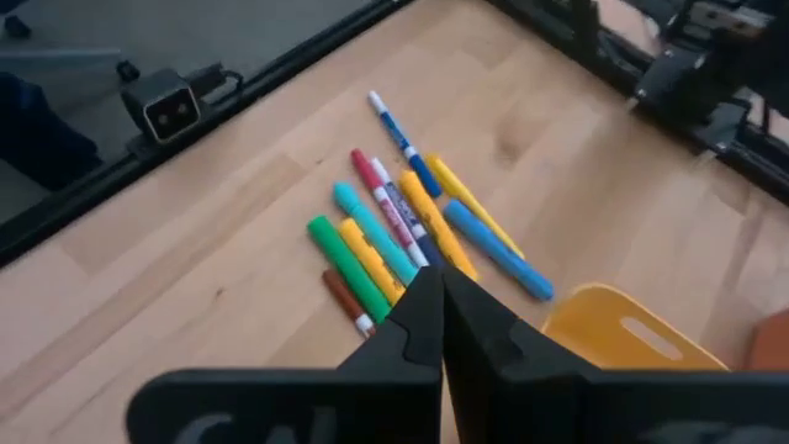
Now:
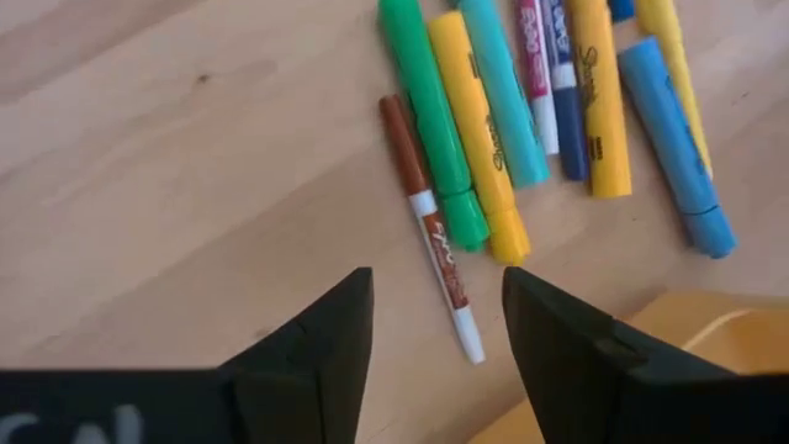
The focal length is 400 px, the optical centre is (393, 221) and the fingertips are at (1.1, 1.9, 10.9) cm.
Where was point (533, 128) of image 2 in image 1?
[411, 262]
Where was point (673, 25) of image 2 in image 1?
[463, 189]
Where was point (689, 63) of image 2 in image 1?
[481, 203]
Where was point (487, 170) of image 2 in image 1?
[392, 292]
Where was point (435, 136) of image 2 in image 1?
[359, 283]
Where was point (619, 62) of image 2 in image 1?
[443, 215]
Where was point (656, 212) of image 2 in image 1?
[505, 285]
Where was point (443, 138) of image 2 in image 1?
[364, 283]
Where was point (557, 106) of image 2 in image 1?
[421, 246]
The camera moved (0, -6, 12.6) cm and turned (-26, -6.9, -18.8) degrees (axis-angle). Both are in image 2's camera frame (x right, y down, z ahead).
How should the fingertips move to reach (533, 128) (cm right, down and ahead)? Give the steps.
Match in image 1: (411, 262)
Lens distortion: small
Without the rotation = (411, 262) rotated by (26, 6.9, 18.8) degrees = (478, 89)
Disparity in x = 478 - 533 = -55 px
Pixels from centre = 478 - 393 = 85 px
Depth = (focal length × move right - pixels from centre × move ahead) / disparity = (400 × 0 - 85 × 12.6) / (-55) = (0 - 1071) / (-55) = -1071 / (-55) = 19.5 cm
Right of the camera = (x - centre x) × depth / focal length = (533 - 393) × 19.5 / 400 = 6.8 cm
Down from the camera = (y - centre y) × depth / focal length = (128 - 221) × 19.5 / 400 = -4.5 cm
From the fingertips = (right, down, depth) - fingertips = (6.8, -4.5, 19.5) - (1.1, 1.9, 10.9) = (5.7, -6.4, 8.6) cm
Between the fingers? no
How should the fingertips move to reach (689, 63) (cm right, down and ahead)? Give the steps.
Match in image 1: (481, 203)
Lens distortion: small
Without the rotation = (481, 203) rotated by (26, 6.9, 18.8) degrees = (581, 48)
Disparity in x = 581 - 689 = -108 px
Pixels from centre = 581 - 393 = 188 px
Depth = (focal length × move right - pixels from centre × move ahead) / disparity = (400 × 0 - 188 × 12.6) / (-108) = (0 - 2368.8) / (-108) = -2368.8 / (-108) = 21.9 cm
Right of the camera ≈ 16.4 cm
Down from the camera ≈ -8.8 cm
From the fingertips = (right, down, depth) - fingertips = (16.4, -8.8, 21.9) - (1.1, 1.9, 10.9) = (15.3, -10.7, 11.0) cm
Between the fingers? no
